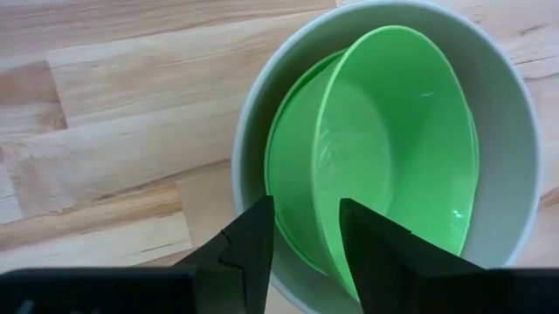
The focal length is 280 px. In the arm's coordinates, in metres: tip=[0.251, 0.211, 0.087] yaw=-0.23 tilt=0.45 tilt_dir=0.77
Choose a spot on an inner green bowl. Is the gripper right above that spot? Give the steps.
Inner green bowl: at (394, 149)
Spot straight below the gripper: (266, 191)
Offset right in the picture ≈ 0.074 m
Offset up in the picture ≈ 0.027 m
Picture right, in the arm's axes = (cos(yaw), sin(yaw)) = (cos(-0.23), sin(-0.23)) = (0.974, -0.228)
Picture up, in the arm's axes = (-sin(yaw), cos(yaw)) = (0.228, 0.974)
Move = offset right × picture right + offset up × picture up = 0.074 × (0.974, -0.228) + 0.027 × (0.228, 0.974) = (0.078, 0.009) m
Target = tip + move = (0.251, 0.211) + (0.078, 0.009) = (0.329, 0.220) m
Length of the move = √(0.078² + 0.009²) = 0.079 m
Lined up (within 0.02 m)? 0.079 ≥ 0.02, so no
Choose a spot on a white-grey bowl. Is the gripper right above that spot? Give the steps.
White-grey bowl: at (515, 157)
Spot straight below the gripper: (266, 191)
Offset right in the picture ≈ 0.116 m
Offset up in the picture ≈ 0.021 m
Picture right, in the arm's axes = (cos(yaw), sin(yaw)) = (cos(-0.23), sin(-0.23)) = (0.974, -0.228)
Picture up, in the arm's axes = (-sin(yaw), cos(yaw)) = (0.228, 0.974)
Move = offset right × picture right + offset up × picture up = 0.116 × (0.974, -0.228) + 0.021 × (0.228, 0.974) = (0.118, -0.006) m
Target = tip + move = (0.251, 0.211) + (0.118, -0.006) = (0.369, 0.205) m
Length of the move = √(0.118² + (-0.006)²) = 0.118 m
Lined up (within 0.02 m)? 0.118 ≥ 0.02, so no
